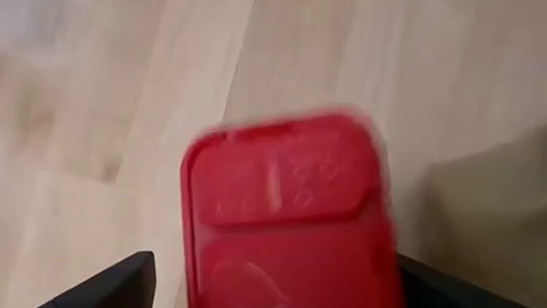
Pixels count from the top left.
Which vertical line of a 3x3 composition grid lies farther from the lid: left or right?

left

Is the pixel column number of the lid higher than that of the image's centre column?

yes

